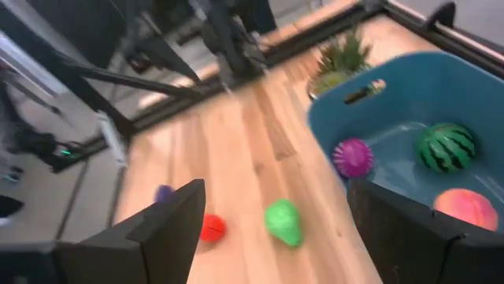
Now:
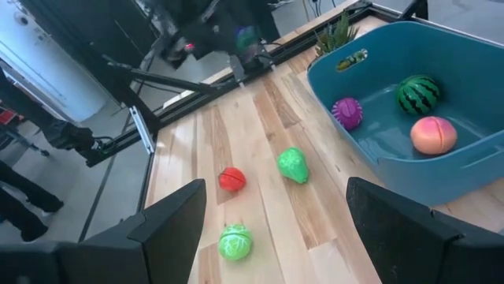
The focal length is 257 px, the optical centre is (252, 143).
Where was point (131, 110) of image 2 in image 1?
[98, 115]
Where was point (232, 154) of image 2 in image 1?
[212, 188]
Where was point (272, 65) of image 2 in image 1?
[265, 69]
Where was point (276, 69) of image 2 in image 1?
[269, 75]
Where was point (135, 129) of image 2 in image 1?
[104, 137]
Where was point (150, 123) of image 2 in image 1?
[122, 128]
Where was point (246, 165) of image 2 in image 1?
[227, 207]
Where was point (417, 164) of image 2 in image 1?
out of view
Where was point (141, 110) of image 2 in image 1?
[110, 114]
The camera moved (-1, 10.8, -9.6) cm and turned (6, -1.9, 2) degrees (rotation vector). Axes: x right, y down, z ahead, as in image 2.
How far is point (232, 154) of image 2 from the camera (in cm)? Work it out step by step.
In image 1: (212, 188)
Lens distortion: small
Corrected for the turn = (212, 188) rotated by (-6, 1.9, -2) degrees = (222, 217)
Disparity in y = 217 − 154 = 63 px
Pixels from centre = 217 − 143 = 74 px
Depth = (focal length × move down − pixels from centre × move ahead) ÷ disparity = (257 × 10.8 − 74 × (-9.6)) ÷ 63 = (2775.6 − (-710.4)) ÷ 63 = 3486 ÷ 63 = 55.3 cm
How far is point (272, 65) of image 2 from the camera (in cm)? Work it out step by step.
In image 1: (265, 69)
Lens distortion: small
Corrected for the turn = (265, 69) rotated by (-6, 1.9, -2) degrees = (271, 97)
Disparity in y = 97 − 65 = 32 px
Pixels from centre = 97 − 143 = -46 px
Depth = (focal length × move down − pixels from centre × move ahead) ÷ disparity = (257 × 10.8 − (-46) × (-9.6)) ÷ 32 = (2775.6 − 441.6) ÷ 32 = 2334 ÷ 32 = 72.9 cm
